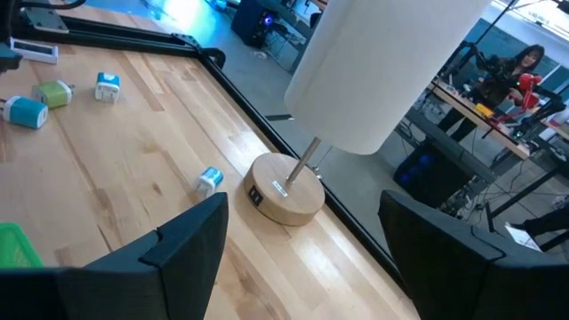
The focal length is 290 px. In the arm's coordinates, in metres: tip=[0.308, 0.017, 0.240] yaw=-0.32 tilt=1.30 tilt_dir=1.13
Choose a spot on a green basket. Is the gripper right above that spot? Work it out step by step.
Green basket: pixel (19, 256)
Spot straight below the gripper: below the image
Error right in the image ≈ -0.156 m
Error up in the image ≈ 0.061 m
Image right, in the arm's axes = (cos(yaw), sin(yaw)) = (cos(-0.32), sin(-0.32)) = (0.949, -0.315)
Image up, in the arm's axes = (-sin(yaw), cos(yaw)) = (0.315, 0.949)
Move = error right · image right + error up · image up = -0.156 · (0.949, -0.315) + 0.061 · (0.315, 0.949) = (-0.129, 0.107) m
New position = tip + move = (0.308, 0.017) + (-0.129, 0.107) = (0.179, 0.124) m
Distance to move = √((-0.129)² + 0.107²) = 0.168 m
Lined up (within 0.02 m)? 0.168 ≥ 0.02, so no
